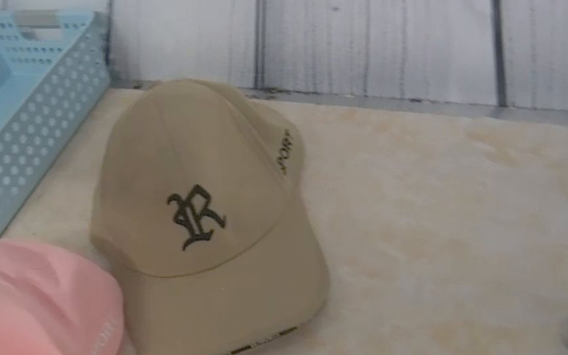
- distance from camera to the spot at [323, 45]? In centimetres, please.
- 48.7 cm
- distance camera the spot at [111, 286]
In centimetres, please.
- 32.4 cm
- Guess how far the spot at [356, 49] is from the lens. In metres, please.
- 0.478 m
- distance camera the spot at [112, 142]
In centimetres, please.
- 34.8 cm
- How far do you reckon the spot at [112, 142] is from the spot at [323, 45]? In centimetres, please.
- 23.3 cm
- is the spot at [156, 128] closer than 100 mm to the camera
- no
